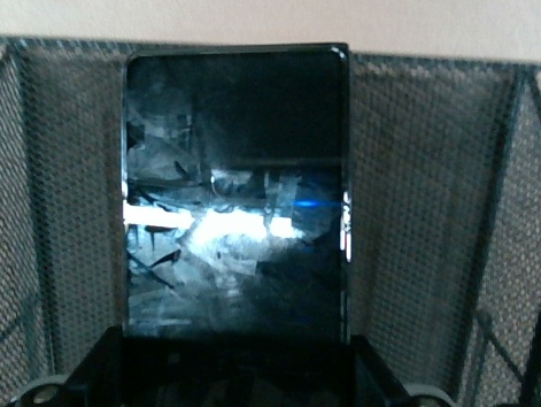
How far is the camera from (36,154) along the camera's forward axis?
0.221 meters

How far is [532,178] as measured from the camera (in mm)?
199

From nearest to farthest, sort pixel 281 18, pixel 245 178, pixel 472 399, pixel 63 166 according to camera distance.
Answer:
pixel 245 178, pixel 281 18, pixel 63 166, pixel 472 399

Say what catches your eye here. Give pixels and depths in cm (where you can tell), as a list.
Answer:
- black mesh organizer [440,193]
- long black slab phone [234,193]: 13.8 cm

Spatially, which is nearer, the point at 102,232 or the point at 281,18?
the point at 281,18

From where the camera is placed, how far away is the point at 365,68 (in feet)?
0.690

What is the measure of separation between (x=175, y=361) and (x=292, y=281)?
4.6cm

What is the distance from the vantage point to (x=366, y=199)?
0.232 m

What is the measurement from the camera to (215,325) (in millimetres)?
143

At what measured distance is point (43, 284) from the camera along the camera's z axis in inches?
9.55

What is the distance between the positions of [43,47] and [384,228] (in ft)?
0.612

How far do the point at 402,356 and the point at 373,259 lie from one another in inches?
2.60

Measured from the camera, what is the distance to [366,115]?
21.8 centimetres

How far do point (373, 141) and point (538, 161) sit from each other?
7.3 centimetres

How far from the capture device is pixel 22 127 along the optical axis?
8.23 inches

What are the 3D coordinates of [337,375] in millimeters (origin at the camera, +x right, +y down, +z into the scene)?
(20, 53, 138)

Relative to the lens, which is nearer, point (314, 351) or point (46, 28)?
point (314, 351)

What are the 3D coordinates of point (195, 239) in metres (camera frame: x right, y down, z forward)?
(-0.024, 0.011, 0.141)
